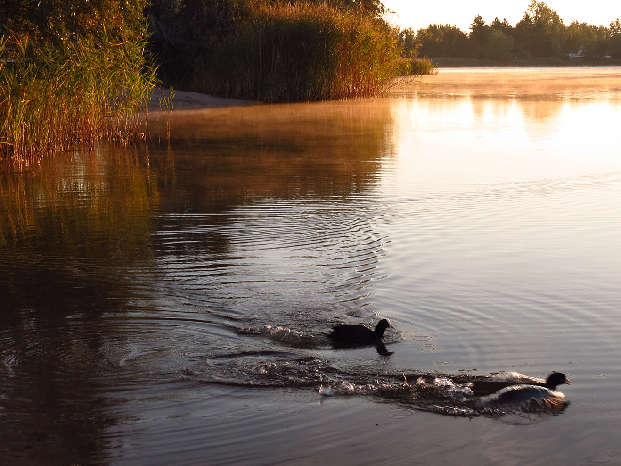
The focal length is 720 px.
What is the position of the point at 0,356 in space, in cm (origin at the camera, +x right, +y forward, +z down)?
(-168, 392, 67)

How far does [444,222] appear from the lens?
721 centimetres

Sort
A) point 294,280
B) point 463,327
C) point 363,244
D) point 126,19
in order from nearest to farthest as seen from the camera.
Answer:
1. point 463,327
2. point 294,280
3. point 363,244
4. point 126,19

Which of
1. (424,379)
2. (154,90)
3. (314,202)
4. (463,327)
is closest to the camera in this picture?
(424,379)

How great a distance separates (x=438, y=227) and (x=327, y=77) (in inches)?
694

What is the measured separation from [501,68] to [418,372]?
7404 centimetres

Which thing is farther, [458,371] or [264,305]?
[264,305]

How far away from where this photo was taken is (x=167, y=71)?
30221 millimetres

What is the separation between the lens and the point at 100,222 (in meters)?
7.39

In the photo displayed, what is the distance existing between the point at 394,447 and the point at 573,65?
273 ft

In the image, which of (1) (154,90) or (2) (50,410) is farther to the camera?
(1) (154,90)

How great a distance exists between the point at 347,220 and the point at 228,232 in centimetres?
125

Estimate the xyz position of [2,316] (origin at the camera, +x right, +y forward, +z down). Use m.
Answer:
(-1.95, 4.58, 0.53)

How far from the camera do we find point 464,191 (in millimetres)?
8866

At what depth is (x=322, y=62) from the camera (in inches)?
941

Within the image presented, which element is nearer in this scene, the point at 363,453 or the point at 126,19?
the point at 363,453

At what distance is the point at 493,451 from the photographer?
307 centimetres

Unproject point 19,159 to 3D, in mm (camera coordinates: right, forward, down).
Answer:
(-4541, 11283, -1151)

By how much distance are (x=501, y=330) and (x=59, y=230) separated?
177 inches

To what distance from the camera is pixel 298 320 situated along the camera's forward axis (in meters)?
4.52

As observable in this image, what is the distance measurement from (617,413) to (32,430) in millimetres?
2659

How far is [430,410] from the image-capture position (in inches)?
134

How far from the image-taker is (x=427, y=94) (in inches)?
1133
